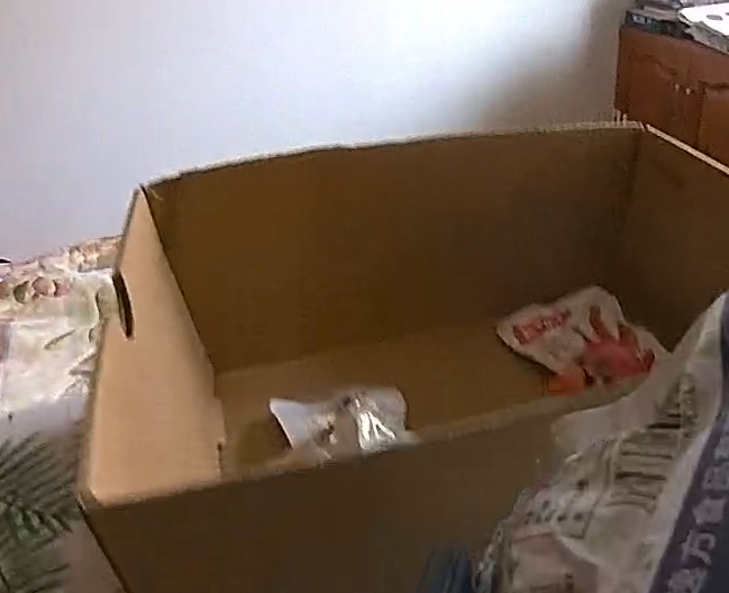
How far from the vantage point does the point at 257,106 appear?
1987 millimetres

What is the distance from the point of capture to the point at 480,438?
0.565 ft

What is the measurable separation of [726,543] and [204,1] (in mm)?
2006

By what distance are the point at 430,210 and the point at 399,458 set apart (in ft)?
0.811

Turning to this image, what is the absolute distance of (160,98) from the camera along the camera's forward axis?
1.900 metres

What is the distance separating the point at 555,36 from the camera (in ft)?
6.763

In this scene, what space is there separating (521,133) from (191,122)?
68.41 inches

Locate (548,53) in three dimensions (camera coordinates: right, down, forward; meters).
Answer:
(0.555, -0.801, 2.088)

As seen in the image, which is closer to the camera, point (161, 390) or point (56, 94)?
point (161, 390)

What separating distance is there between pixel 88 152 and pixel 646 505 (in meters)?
2.087

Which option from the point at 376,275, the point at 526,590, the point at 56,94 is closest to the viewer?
the point at 526,590

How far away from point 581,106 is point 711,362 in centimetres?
232.2

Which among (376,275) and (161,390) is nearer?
(161,390)

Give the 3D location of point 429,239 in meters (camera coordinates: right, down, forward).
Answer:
(0.038, -0.033, 0.406)

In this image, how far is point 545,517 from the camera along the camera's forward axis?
9.0 centimetres

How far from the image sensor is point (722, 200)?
0.331m

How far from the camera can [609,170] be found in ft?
1.340

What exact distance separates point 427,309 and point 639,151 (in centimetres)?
16.7

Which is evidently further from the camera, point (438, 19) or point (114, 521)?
point (438, 19)

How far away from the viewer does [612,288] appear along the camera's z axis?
0.444 meters

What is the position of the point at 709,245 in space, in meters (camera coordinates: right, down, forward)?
(0.188, -0.032, 0.347)

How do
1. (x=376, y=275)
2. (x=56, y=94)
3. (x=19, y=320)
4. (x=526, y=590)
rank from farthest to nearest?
(x=56, y=94), (x=19, y=320), (x=376, y=275), (x=526, y=590)

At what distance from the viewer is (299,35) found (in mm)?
1909
